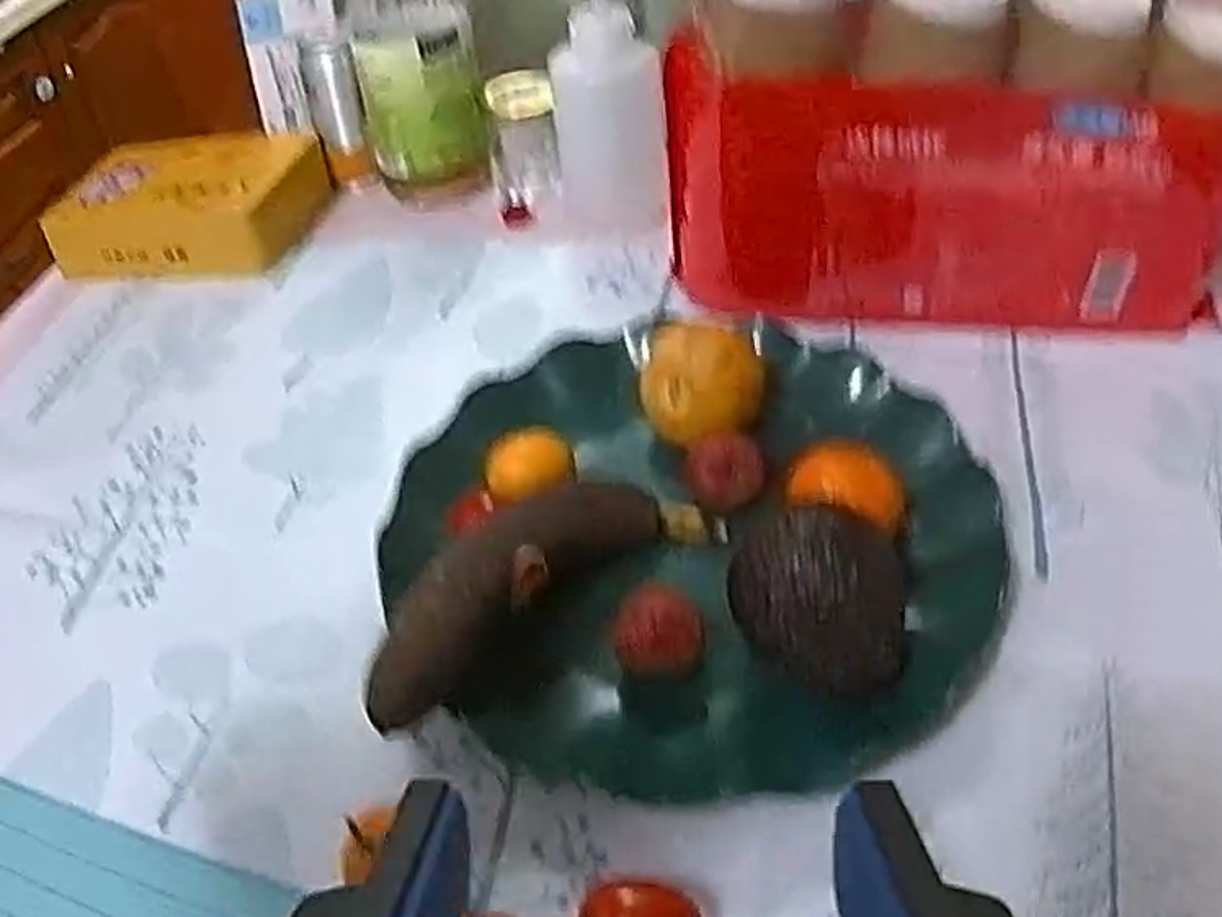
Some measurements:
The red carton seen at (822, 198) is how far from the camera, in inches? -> It's roughly 16.4 inches from the lens.
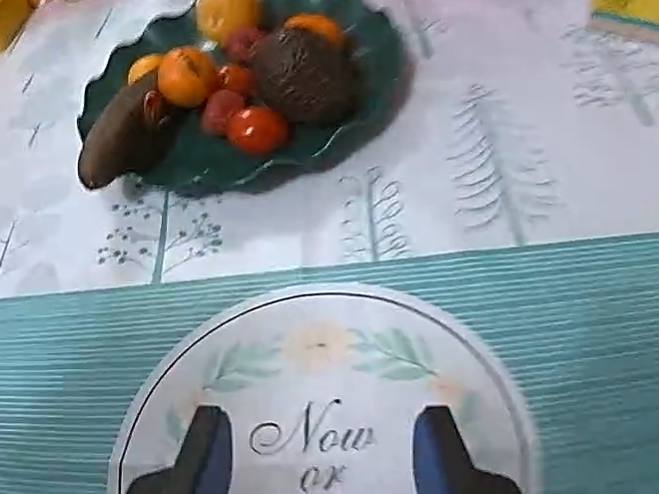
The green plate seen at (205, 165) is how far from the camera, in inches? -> It's roughly 15.3 inches from the lens.
